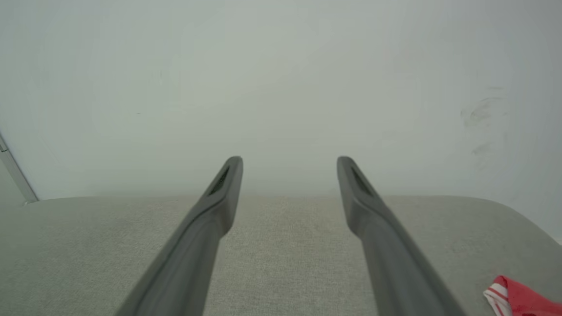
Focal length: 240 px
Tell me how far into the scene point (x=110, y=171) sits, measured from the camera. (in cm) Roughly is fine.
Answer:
about 74 centimetres
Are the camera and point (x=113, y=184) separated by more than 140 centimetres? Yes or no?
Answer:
no
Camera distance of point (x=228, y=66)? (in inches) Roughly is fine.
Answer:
about 22 inches
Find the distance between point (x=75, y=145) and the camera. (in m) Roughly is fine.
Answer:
about 0.72 metres
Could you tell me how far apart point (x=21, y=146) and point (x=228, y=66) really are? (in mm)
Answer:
about 785 millimetres
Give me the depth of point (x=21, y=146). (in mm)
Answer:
about 766 millimetres
